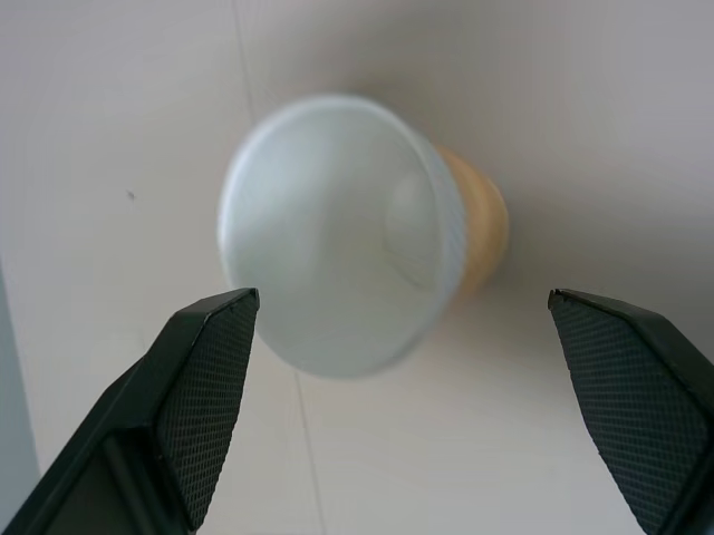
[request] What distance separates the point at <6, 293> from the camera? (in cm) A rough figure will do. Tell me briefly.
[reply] In this image, the depth of the point at <6, 293> is roughly 52 cm.
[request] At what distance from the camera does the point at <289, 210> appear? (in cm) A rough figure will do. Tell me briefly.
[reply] The camera is separated from the point at <289, 210> by 15 cm.
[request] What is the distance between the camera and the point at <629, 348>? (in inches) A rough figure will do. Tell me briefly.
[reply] The depth of the point at <629, 348> is 3 in.
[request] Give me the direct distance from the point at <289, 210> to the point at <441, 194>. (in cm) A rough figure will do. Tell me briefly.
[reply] The straight-line distance between the point at <289, 210> and the point at <441, 194> is 6 cm.
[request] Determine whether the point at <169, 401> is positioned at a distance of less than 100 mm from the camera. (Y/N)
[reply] Y
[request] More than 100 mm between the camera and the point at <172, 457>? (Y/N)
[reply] N
